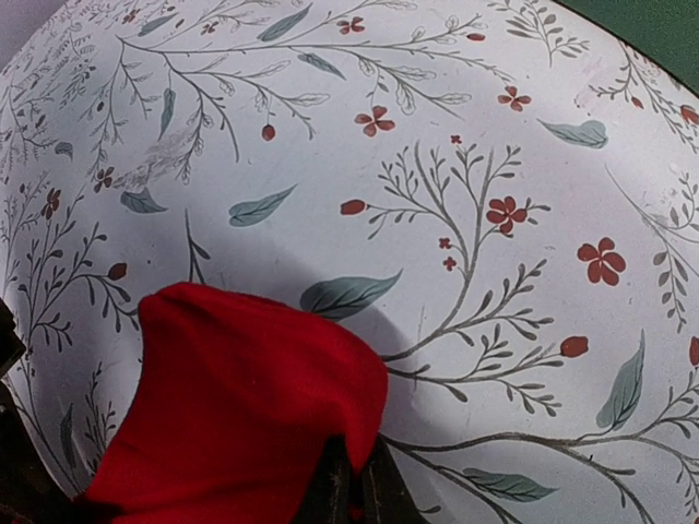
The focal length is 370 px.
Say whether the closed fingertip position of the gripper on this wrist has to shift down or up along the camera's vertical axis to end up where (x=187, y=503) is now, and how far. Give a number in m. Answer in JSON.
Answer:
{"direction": "down", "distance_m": 0.023}

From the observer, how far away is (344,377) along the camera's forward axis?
0.092 metres

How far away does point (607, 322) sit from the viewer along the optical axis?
9.4 centimetres

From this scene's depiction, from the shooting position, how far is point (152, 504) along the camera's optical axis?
0.091 metres

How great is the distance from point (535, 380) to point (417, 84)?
4.45 inches

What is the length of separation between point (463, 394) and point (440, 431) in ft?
0.041

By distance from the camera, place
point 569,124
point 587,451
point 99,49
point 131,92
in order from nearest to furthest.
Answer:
point 587,451 → point 569,124 → point 131,92 → point 99,49

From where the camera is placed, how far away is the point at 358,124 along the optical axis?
0.430 feet

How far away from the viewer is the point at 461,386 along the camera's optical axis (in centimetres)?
9.8

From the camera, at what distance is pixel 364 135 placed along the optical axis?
12.9cm

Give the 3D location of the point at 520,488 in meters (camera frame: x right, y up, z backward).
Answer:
(0.048, -0.066, -0.085)

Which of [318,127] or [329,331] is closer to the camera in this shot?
[329,331]

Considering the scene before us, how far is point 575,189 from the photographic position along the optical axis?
0.109 metres

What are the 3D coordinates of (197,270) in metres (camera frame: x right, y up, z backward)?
(-0.055, -0.004, -0.125)

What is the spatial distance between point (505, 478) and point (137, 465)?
11.5 cm

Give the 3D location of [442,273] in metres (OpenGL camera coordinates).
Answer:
(0.027, -0.004, -0.109)

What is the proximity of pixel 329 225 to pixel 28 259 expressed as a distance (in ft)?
0.564

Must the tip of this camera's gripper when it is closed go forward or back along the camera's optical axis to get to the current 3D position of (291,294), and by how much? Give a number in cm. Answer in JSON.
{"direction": "forward", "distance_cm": 2.3}

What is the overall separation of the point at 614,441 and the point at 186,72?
0.780 ft

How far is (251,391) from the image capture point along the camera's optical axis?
98 mm

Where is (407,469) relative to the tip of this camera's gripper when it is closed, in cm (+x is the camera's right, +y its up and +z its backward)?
(1.5, -0.7, 0.0)

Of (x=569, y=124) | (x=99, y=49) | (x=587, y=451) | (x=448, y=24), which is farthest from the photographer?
(x=99, y=49)

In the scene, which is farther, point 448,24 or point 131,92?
point 131,92

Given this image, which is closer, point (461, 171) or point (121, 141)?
point (461, 171)

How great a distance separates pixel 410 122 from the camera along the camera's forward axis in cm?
12.7

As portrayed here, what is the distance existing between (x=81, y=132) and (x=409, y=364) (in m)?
0.216

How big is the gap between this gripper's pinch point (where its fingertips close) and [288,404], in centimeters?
2.3
